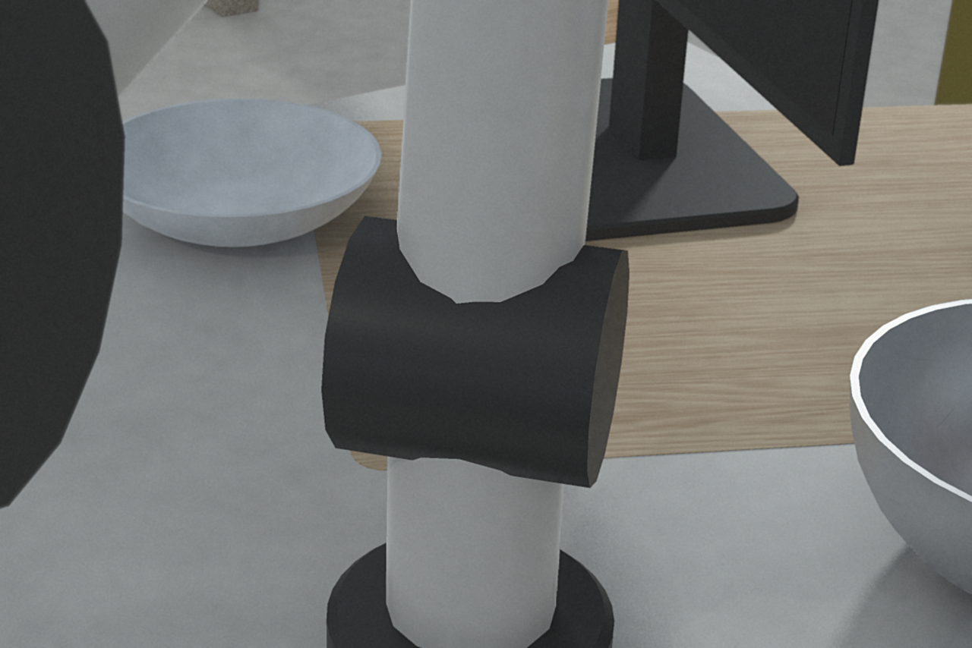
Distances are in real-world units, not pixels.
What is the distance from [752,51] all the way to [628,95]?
8.32 inches

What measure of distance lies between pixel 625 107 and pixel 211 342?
13.30 inches

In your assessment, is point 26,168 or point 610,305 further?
point 610,305

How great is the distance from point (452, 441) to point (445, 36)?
13.2 cm

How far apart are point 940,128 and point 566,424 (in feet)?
2.260

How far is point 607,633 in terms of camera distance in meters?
0.647

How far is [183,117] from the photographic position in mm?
1055

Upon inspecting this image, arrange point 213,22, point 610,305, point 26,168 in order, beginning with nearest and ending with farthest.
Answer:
point 26,168
point 610,305
point 213,22

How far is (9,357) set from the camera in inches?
10.18

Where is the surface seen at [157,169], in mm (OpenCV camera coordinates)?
(-194, -91, 1034)

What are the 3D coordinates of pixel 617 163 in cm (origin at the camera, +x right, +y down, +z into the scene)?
(8.1, -9.8, 107.5)

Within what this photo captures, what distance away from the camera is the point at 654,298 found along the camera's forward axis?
0.945m

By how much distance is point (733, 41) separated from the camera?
0.901 meters

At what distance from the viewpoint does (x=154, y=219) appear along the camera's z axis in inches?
36.90

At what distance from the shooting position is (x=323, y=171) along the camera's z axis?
3.413 feet

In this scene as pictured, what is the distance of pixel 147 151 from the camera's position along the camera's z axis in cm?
103.6

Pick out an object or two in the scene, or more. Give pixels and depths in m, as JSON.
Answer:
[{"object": "monitor", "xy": [705, 152], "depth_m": 1.096}]

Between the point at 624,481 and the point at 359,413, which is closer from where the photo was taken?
the point at 359,413
